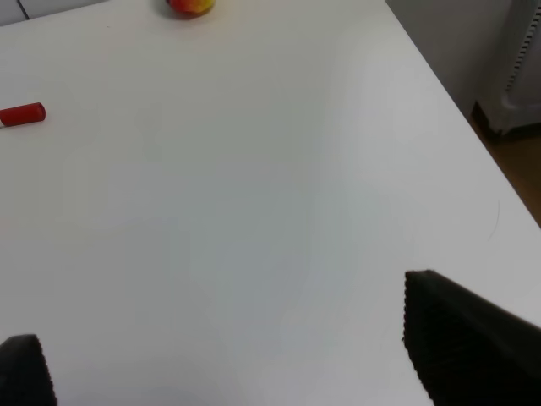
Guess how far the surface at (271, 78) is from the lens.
19.9 in
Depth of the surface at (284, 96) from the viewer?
19.2 in
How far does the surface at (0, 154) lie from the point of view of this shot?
18.2 in
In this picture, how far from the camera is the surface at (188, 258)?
14.8 in
